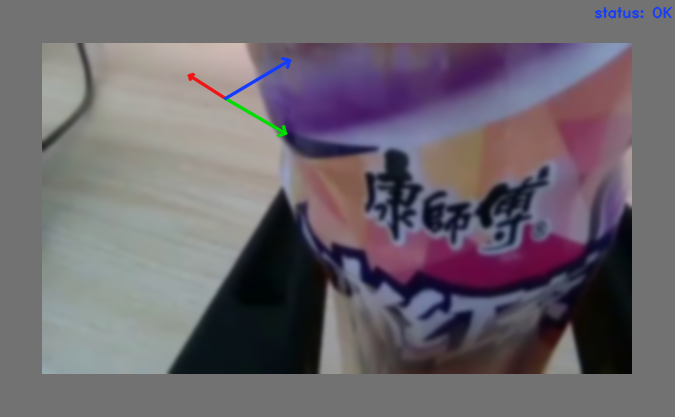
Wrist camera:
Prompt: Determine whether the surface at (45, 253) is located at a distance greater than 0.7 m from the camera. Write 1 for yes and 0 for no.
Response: 0

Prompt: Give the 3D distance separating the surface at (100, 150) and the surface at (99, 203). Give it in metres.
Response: 0.063 m

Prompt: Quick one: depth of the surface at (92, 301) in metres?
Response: 0.241 m

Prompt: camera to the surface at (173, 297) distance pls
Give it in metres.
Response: 0.240 m

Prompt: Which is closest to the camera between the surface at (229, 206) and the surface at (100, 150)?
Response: the surface at (229, 206)

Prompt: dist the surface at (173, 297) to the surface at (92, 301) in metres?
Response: 0.035 m

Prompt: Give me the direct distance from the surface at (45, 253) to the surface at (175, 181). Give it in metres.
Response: 0.074 m

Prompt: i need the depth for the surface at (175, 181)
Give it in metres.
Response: 0.311 m

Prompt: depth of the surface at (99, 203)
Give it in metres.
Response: 0.299 m

